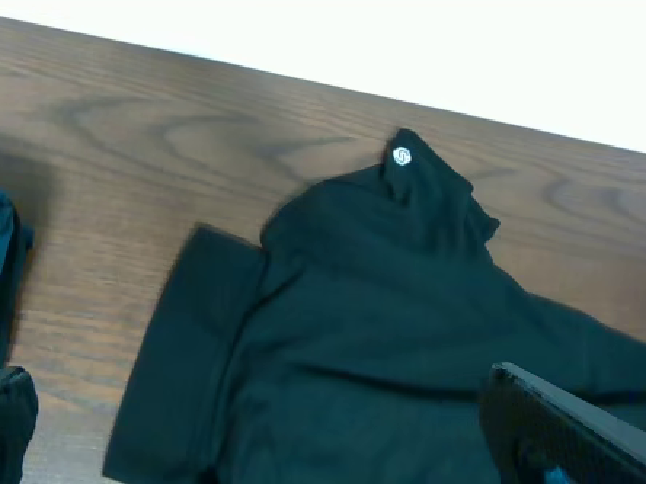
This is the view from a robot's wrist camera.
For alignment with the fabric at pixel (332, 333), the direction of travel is right.
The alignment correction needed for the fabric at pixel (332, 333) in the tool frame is 64 mm right and 204 mm down.
